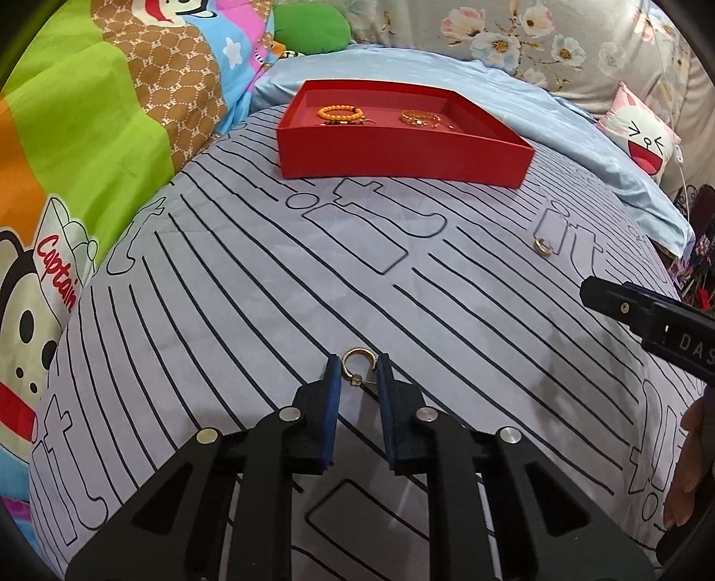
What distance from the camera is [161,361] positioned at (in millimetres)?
121

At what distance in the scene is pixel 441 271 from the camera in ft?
0.55

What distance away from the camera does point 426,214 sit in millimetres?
199

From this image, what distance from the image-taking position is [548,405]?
0.380 feet

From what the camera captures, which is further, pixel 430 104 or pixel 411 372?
pixel 430 104

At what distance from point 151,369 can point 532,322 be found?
8.98 inches

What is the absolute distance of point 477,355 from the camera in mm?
135

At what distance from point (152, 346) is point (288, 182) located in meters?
0.17

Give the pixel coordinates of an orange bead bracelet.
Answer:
[341, 112]

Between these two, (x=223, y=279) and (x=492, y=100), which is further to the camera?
(x=492, y=100)

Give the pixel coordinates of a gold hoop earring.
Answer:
[356,364]

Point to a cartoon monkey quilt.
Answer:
(90, 157)

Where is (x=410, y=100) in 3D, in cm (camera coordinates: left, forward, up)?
(-8.5, 35.7, 30.3)

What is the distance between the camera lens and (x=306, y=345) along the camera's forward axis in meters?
0.14

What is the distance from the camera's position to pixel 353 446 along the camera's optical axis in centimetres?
10.6

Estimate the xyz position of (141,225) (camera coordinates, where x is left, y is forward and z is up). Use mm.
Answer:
(189, 182, 57)

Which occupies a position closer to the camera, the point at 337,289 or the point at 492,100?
the point at 337,289

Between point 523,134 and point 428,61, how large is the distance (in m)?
0.66

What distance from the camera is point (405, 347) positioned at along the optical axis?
137 mm

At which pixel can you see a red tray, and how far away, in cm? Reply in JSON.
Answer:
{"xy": [402, 157], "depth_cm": 21.2}

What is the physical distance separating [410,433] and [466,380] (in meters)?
0.07
